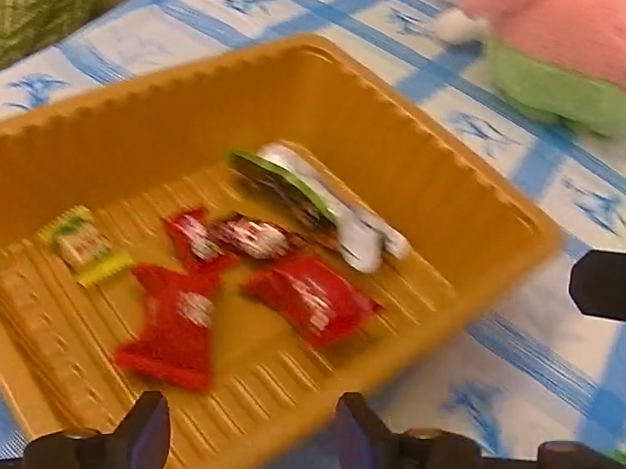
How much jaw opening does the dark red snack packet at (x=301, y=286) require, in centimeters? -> About 3.3 centimeters.
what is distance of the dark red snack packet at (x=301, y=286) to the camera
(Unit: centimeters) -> Estimated at 31.1 centimeters.
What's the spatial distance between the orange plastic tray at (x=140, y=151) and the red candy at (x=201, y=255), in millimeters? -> Estimated: 76 millimeters.
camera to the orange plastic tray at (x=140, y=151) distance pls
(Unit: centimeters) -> 35.9 centimeters or so.
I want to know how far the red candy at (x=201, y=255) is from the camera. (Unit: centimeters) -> 33.1 centimeters from the camera.
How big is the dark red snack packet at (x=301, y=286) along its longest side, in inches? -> Roughly 2.1 inches.
